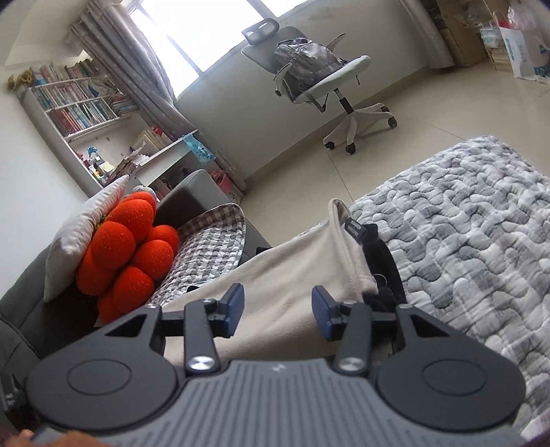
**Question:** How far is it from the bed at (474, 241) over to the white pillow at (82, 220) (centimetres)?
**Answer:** It comes to 77.3 centimetres.

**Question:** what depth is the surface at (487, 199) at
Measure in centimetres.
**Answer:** Maybe 16.3 centimetres.

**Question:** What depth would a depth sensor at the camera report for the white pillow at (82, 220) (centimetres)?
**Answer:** The depth is 54.0 centimetres.

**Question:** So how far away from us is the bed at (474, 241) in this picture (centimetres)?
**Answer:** Estimated at 14.6 centimetres.

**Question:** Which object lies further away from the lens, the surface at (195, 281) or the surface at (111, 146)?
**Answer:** The surface at (111, 146), I'd say.

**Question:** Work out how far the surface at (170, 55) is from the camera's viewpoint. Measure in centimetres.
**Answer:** Estimated at 170.0 centimetres.

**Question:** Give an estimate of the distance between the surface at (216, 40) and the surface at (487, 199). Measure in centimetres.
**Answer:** My estimate is 224.2 centimetres.

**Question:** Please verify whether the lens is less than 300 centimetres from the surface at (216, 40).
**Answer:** yes

